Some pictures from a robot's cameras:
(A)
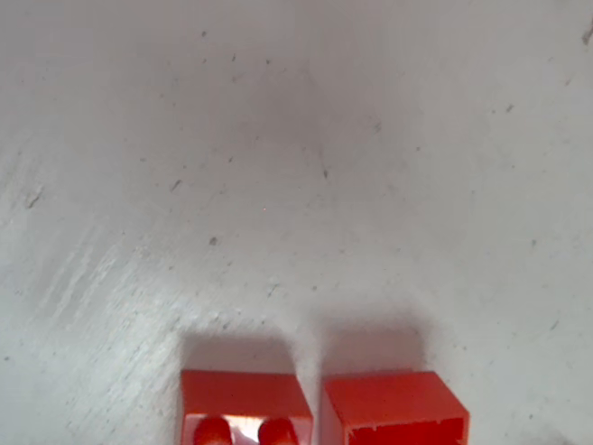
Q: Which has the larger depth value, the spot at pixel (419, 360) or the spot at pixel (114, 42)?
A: The spot at pixel (419, 360) lies farther out.
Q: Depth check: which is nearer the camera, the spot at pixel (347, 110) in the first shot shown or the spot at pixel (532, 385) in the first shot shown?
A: The spot at pixel (347, 110) in the first shot shown is nearer.
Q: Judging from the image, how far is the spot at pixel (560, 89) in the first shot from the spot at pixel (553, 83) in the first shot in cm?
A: That's roughly 0.3 cm.
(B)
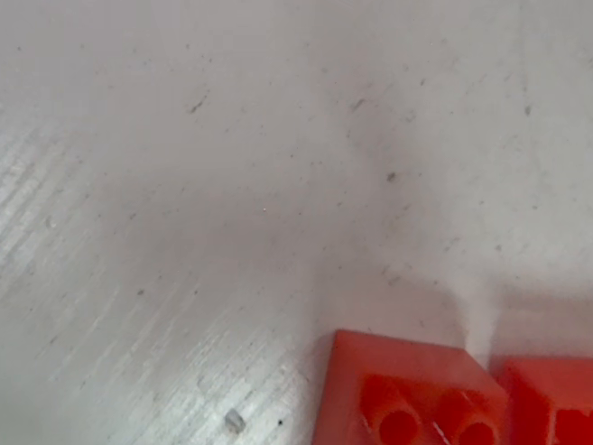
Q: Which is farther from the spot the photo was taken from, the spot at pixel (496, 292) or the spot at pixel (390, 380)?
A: My answer is the spot at pixel (496, 292).
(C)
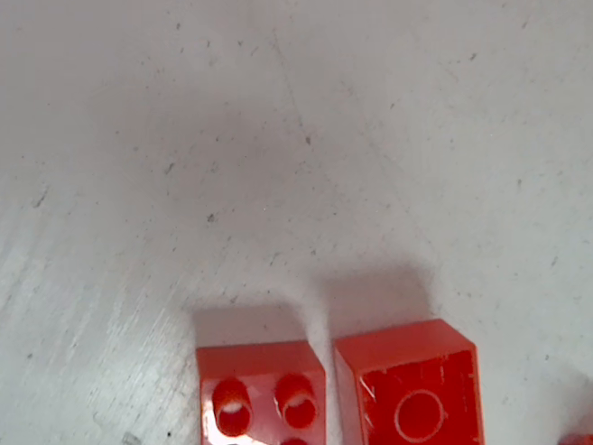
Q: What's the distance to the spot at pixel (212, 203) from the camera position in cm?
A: I'd say 16.0 cm.
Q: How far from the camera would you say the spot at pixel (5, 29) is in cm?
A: 14.1 cm, roughly.
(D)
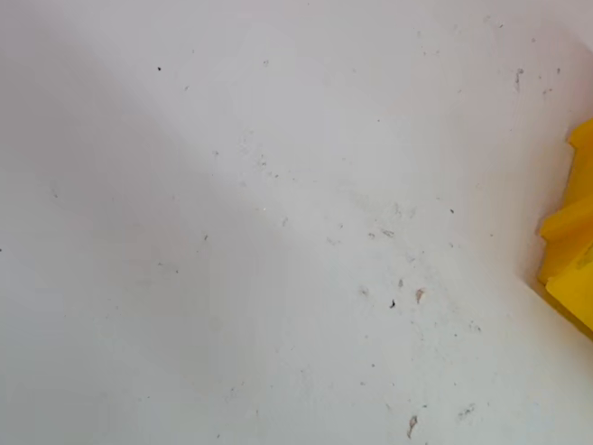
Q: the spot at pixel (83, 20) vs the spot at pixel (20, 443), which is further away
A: I'd go with the spot at pixel (83, 20).
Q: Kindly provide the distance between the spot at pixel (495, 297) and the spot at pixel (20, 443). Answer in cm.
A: Roughly 26.2 cm.
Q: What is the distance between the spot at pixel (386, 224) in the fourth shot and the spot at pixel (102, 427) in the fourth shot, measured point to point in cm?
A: ~18.2 cm
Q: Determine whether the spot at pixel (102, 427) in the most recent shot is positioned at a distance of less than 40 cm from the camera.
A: Yep.
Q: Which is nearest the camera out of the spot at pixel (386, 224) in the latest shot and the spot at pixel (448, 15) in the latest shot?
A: The spot at pixel (386, 224) in the latest shot is nearer.
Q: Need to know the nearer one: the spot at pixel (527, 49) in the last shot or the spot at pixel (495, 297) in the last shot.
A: The spot at pixel (495, 297) in the last shot, I think.
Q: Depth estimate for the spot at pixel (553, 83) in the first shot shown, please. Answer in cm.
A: About 16.2 cm from the camera.
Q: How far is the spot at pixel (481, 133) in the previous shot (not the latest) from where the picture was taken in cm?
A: 17.3 cm.
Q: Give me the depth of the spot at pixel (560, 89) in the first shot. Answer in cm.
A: It's about 16.3 cm away.
